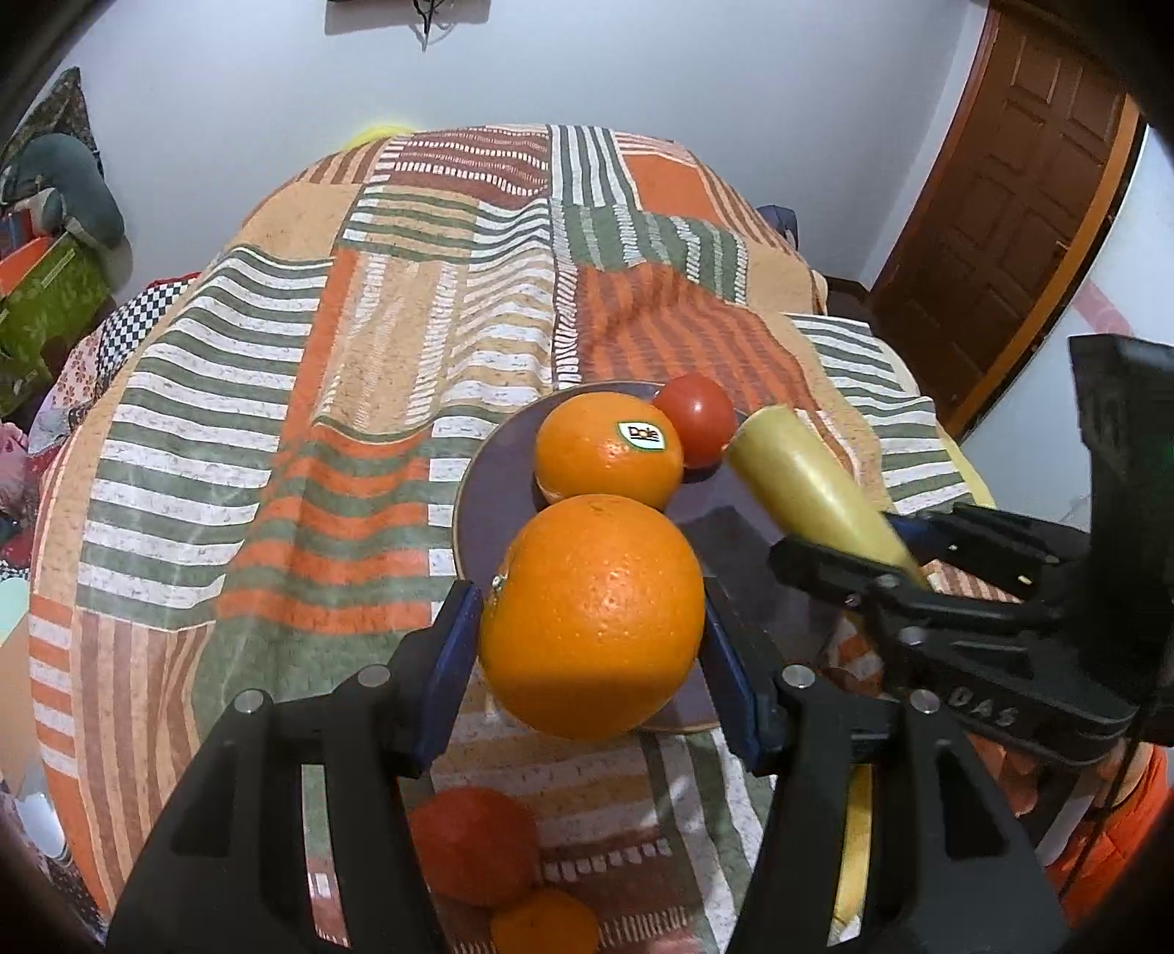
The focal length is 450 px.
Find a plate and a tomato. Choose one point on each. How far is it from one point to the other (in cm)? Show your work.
Plate: pixel (731, 534), depth ≈ 22.0 cm
Tomato: pixel (703, 415), depth ≈ 21.9 cm
Gap across the image ≈ 6.2 cm
Depth gap = 22.0 - 21.9 = 0.1 cm
Straight-line distance = √(gap across the image² + depth gap²) = √(6.2² + 0.1²) = 6.2 cm
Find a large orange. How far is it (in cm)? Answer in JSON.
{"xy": [593, 621], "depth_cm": 8.5}
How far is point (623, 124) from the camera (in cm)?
101.7
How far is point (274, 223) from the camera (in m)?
0.276
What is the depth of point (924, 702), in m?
0.056
